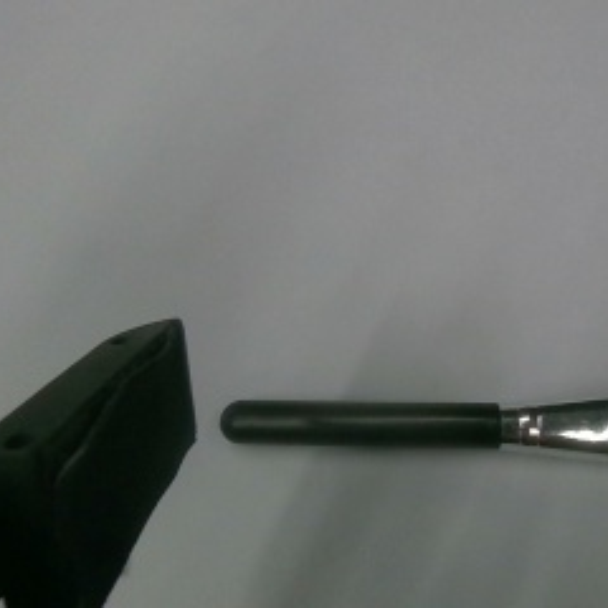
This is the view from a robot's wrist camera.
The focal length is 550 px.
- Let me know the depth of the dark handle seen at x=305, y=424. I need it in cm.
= 14.5
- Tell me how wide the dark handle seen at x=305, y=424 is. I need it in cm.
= 1.1
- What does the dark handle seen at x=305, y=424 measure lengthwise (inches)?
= 2.9
